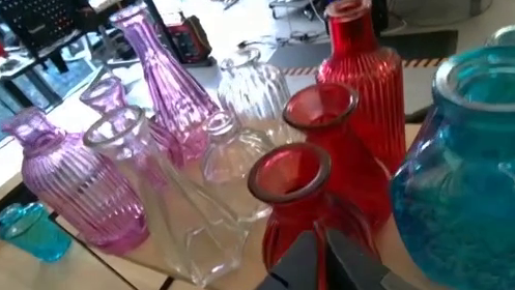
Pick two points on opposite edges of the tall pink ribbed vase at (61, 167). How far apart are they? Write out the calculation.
Real size ≈ 13.2 cm
Edges: (10, 119), (141, 241)
Size in pixels = √((141 − 10)² + (241 − 119)²) = 179 px
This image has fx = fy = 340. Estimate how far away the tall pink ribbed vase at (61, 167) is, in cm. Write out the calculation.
Distance = focal length × real size ÷ size in pixels = 340 × 13.2 ÷ 179 = 25.1 cm
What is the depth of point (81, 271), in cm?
50.9
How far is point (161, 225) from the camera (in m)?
0.216
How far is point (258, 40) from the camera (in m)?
3.212
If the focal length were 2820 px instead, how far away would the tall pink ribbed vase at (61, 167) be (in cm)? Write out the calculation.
Distance = focal length × real size ÷ size in pixels = 2820 × 13.2 ÷ 179 = 208.0 cm
